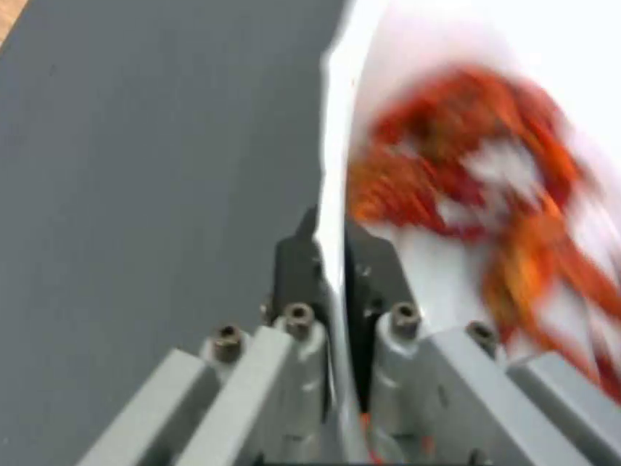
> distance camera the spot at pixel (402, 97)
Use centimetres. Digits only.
19.9
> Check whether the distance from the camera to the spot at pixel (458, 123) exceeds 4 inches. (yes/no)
Yes.
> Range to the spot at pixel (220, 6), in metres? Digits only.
0.237
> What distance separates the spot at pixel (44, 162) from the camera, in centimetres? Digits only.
18.6
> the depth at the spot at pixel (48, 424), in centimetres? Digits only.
15.3
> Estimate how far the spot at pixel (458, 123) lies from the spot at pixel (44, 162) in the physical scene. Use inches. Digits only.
9.0
